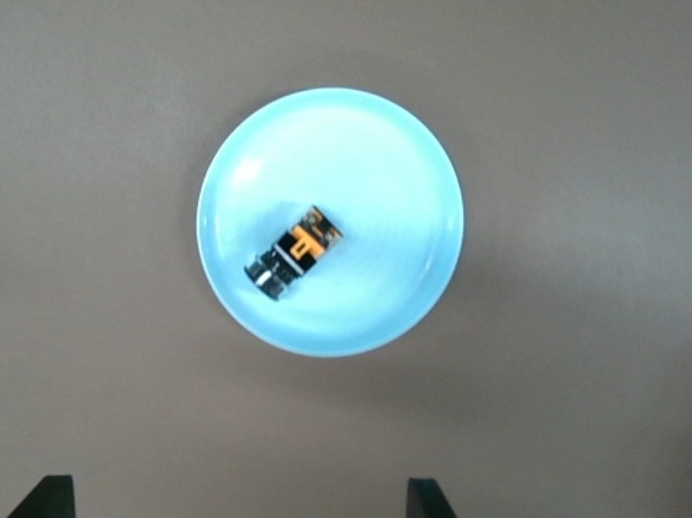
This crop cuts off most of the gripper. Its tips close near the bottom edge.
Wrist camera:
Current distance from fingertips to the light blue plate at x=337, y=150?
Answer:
291 mm
